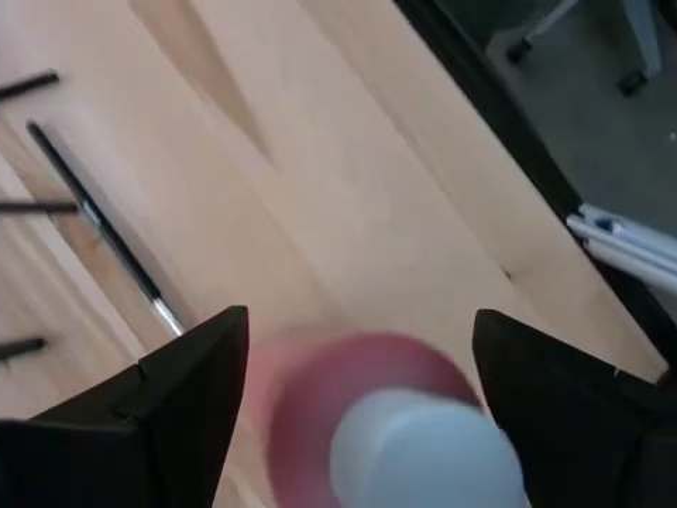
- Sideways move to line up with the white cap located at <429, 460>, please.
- 0.6 centimetres right
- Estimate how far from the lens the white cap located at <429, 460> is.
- 6.7 centimetres
